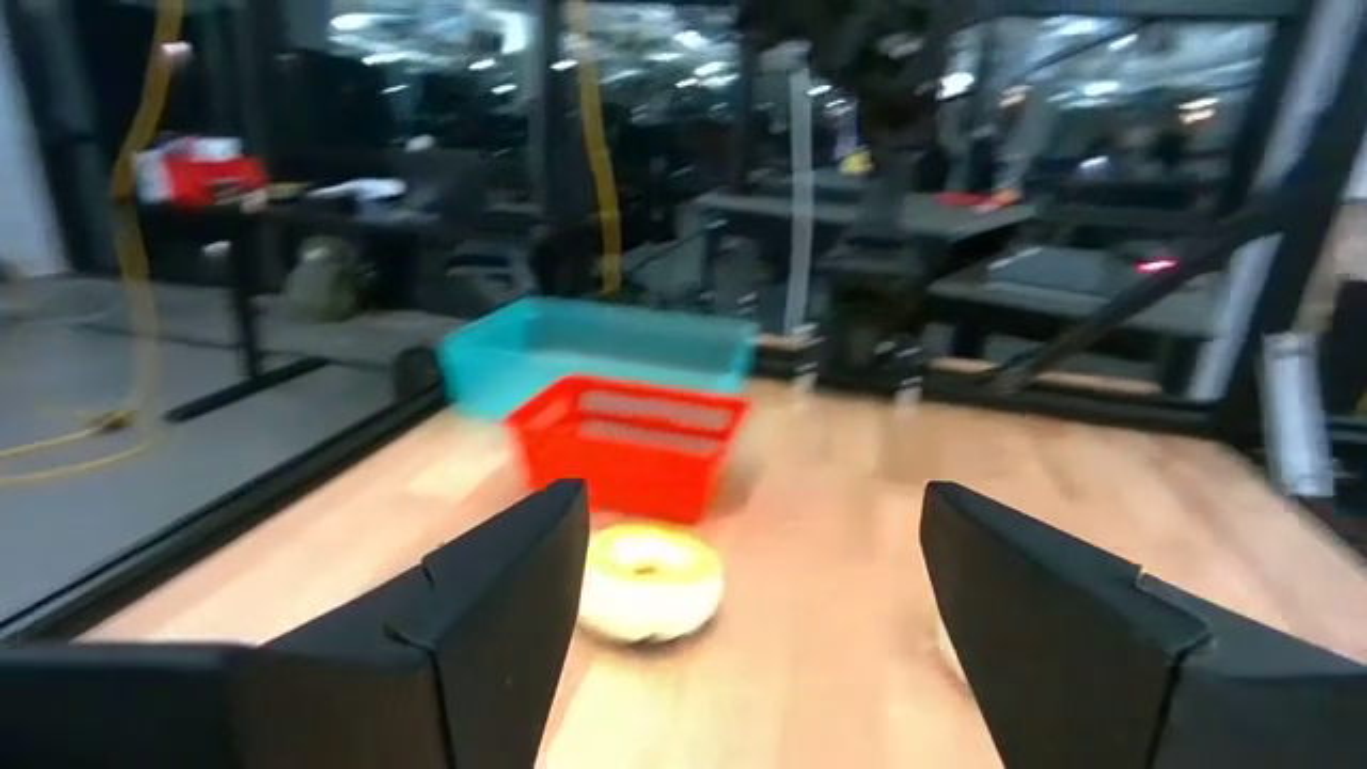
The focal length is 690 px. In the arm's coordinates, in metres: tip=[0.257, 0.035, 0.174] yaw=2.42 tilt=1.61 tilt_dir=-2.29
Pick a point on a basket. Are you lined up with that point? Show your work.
Basket: pixel (631, 447)
Where the gripper would land, going straight down: below the picture
Error right in the picture ≈ -0.039 m
Error up in the picture ≈ 0.326 m
Picture right, in the arm's axes = (cos(yaw), sin(yaw)) = (cos(2.42), sin(2.42)) = (-0.751, 0.661)
Picture up, in the arm's axes = (-sin(yaw), cos(yaw)) = (-0.661, -0.751)
Move = error right * picture right + error up * picture up = -0.039 * (-0.751, 0.661) + 0.326 * (-0.661, -0.751) = (-0.186, -0.271) m
Goal = tip + move = (0.257, 0.035) + (-0.186, -0.271) = (0.071, -0.236) m
Length of the move = sqrt((-0.186)^2 + (-0.271)^2) = 0.329 m
Lined up (within 0.02 m)? 0.329 >= 0.02, so no
